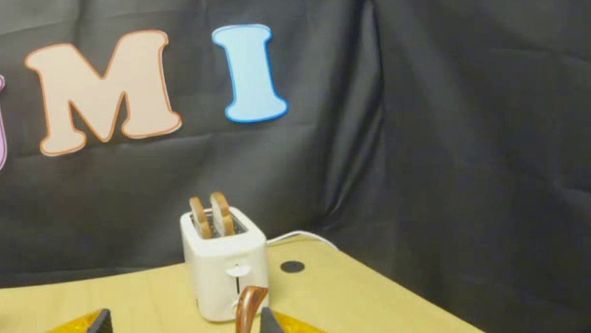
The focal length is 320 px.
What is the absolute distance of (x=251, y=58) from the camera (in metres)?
0.810

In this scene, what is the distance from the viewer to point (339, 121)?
93.2 cm

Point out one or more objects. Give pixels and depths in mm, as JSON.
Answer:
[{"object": "toaster", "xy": [223, 270], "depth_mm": 441}, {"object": "yellow table", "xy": [398, 319], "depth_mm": 469}]

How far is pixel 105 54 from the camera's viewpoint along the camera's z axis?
627 millimetres

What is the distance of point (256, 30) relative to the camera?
81.7 centimetres

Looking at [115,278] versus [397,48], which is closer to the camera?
[115,278]

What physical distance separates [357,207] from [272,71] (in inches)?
20.69

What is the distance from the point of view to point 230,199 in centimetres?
80.0

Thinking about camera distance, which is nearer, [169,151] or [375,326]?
[375,326]

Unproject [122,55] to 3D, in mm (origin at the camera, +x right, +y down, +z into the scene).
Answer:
(-405, -331, 648)

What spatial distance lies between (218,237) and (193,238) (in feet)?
0.197

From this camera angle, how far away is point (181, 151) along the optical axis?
75.1 centimetres

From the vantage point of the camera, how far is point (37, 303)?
0.416m

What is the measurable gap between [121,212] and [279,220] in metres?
0.428

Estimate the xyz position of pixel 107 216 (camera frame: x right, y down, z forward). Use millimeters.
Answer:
(-467, 141, 672)

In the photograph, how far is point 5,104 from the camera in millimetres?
502

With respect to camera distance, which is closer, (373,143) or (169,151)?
(169,151)

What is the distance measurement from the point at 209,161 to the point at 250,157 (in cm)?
10.9
